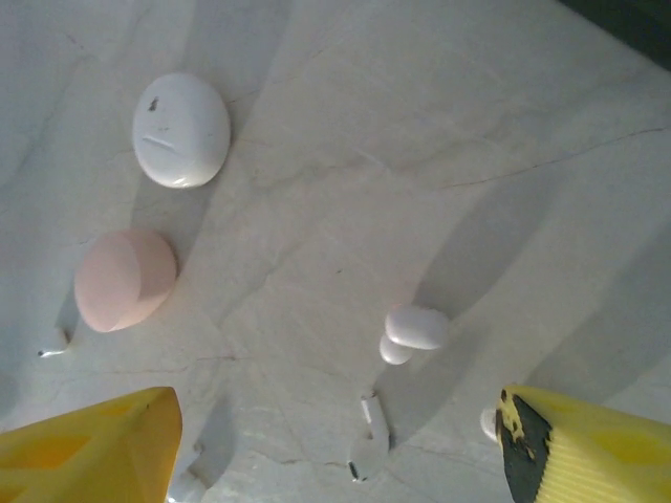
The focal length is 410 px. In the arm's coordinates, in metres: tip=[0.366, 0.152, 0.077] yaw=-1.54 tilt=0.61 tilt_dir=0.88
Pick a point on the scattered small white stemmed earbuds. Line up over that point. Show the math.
Scattered small white stemmed earbuds: pixel (414, 328)
Going straight down, the gripper lands at: (408, 346)
Gap right in the picture: about 0.002 m
Gap up in the picture: about 0.007 m
Picture right, in the arm's axes = (cos(yaw), sin(yaw)) = (cos(-1.54), sin(-1.54)) = (0.031, -1.000)
Picture up, in the arm's axes = (-sin(yaw), cos(yaw)) = (1.000, 0.031)
Move = gap right * picture right + gap up * picture up = 0.002 * (0.031, -1.000) + 0.007 * (1.000, 0.031) = (0.007, -0.002) m
Goal = tip + move = (0.366, 0.152) + (0.007, -0.002) = (0.373, 0.150) m
Distance to move = sqrt(0.007^2 + (-0.002)^2) = 0.007 m
Lined up before moving (within 0.02 m)? 0.007 < 0.02, so yes
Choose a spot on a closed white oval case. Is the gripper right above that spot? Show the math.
Closed white oval case: pixel (180, 128)
Going straight down, the gripper lands at: (408, 346)
Gap right in the picture: about -0.093 m
Gap up in the picture: about 0.082 m
Picture right, in the arm's axes = (cos(yaw), sin(yaw)) = (cos(-1.54), sin(-1.54)) = (0.031, -1.000)
Picture up, in the arm's axes = (-sin(yaw), cos(yaw)) = (1.000, 0.031)
Move = gap right * picture right + gap up * picture up = -0.093 * (0.031, -1.000) + 0.082 * (1.000, 0.031) = (0.079, 0.096) m
Goal = tip + move = (0.366, 0.152) + (0.079, 0.096) = (0.445, 0.248) m
Distance to move = sqrt(0.079^2 + 0.096^2) = 0.124 m
Lined up (within 0.02 m)? 0.124 >= 0.02, so no
